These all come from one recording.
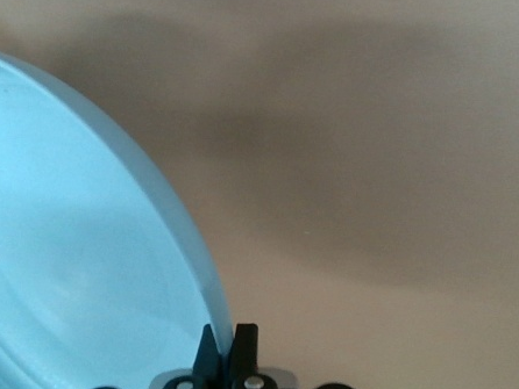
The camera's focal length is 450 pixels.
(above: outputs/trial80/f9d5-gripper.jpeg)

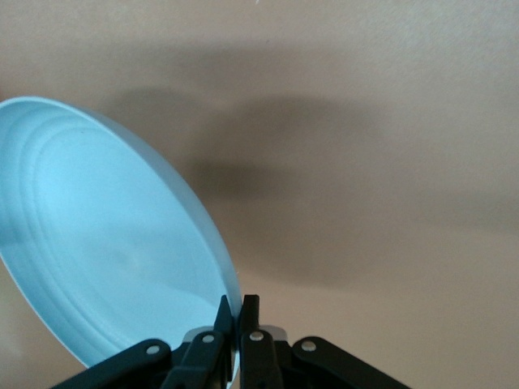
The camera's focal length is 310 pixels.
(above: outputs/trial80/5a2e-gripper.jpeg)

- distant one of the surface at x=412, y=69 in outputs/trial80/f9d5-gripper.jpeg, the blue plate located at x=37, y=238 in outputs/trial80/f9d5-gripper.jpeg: The surface at x=412, y=69 in outputs/trial80/f9d5-gripper.jpeg
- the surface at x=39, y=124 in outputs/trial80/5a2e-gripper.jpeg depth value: 0.16 metres
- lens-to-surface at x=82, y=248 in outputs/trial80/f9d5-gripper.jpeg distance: 0.19 metres
